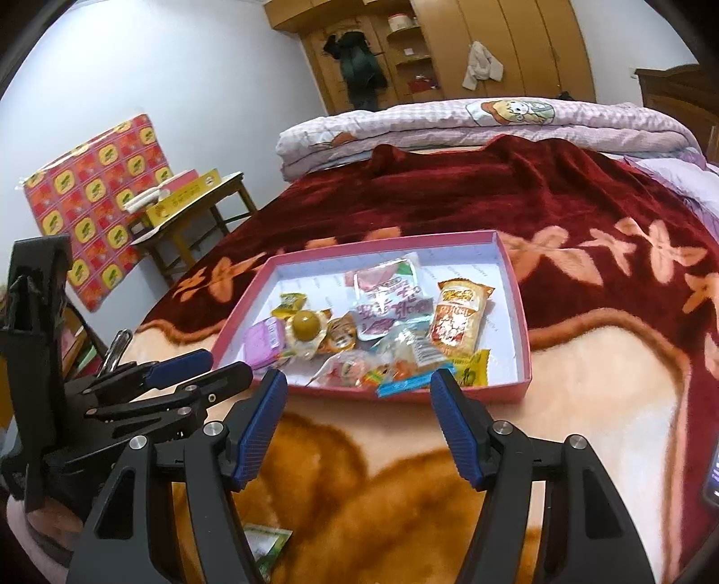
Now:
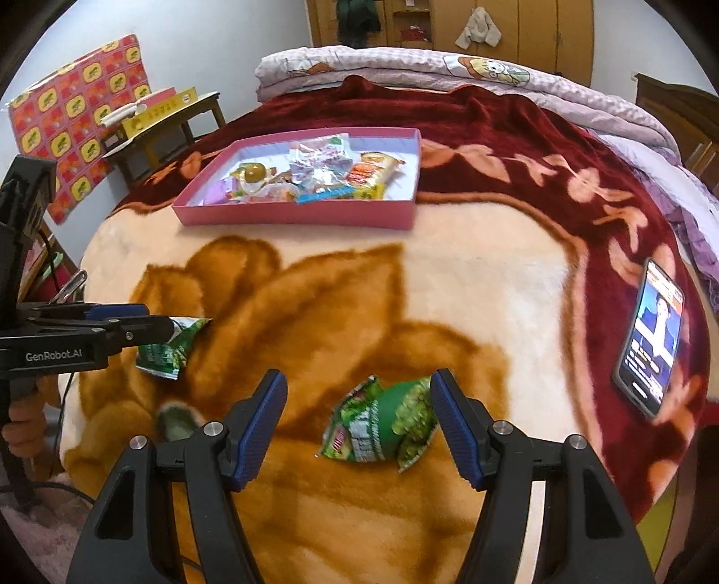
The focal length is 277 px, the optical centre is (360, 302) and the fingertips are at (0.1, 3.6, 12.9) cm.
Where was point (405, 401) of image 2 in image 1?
out of view
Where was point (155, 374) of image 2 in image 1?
out of view
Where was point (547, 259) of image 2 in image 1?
[658, 398]
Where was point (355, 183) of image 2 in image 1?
[446, 346]
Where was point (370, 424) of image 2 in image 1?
out of view
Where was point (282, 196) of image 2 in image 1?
[355, 378]
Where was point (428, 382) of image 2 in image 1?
out of view
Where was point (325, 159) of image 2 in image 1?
[397, 302]
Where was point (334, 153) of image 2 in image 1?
[407, 290]
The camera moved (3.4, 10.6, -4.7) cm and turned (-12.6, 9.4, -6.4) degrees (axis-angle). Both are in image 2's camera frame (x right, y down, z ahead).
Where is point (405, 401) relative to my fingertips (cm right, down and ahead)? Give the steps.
Match in image 1: out of view, so can't triangulate
Estimated depth ~ 12.4 cm
Right of the camera ~ 2.1 cm
Down from the camera ~ 4.7 cm
Offset = (right, down, depth) - fingertips = (2.1, 4.7, 12.4) - (0.1, 3.6, 12.9) = (2.0, 1.1, -0.5) cm
If I closed now, would that point be between the fingertips? maybe
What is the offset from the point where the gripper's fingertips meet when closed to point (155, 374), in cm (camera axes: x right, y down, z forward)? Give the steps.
Match in image 1: out of view, so can't triangulate
Estimated depth ~ 15.6 cm
Right of the camera ~ -14.9 cm
Down from the camera ~ 5.3 cm
Offset = (right, down, depth) - fingertips = (-14.9, 5.3, 15.6) - (0.1, 3.6, 12.9) = (-15.0, 1.7, 2.7) cm
If I closed now, would that point be between the fingertips? no
